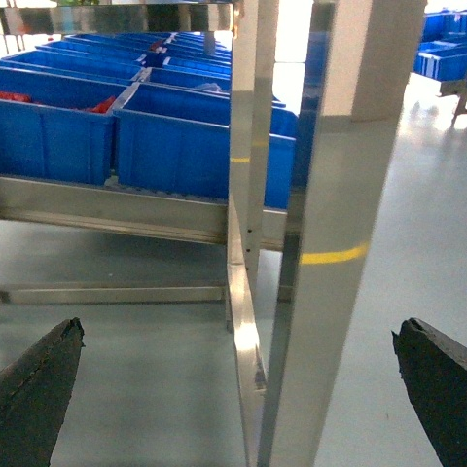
Which way is the steel post at pixel (x=341, y=196) from the fingertips, left or right, and how far? [cm]
=> Best guess: 5.7 centimeters right.
